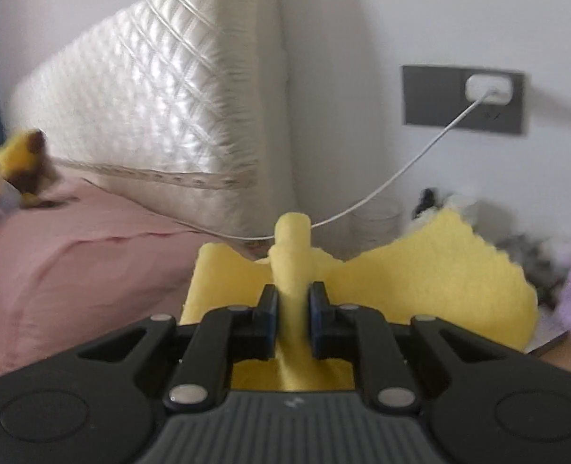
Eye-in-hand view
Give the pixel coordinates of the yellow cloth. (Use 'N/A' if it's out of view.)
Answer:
(418, 282)
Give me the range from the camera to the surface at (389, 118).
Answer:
46.8 cm
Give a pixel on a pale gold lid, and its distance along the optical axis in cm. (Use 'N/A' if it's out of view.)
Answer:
N/A
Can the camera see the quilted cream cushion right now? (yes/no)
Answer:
Yes
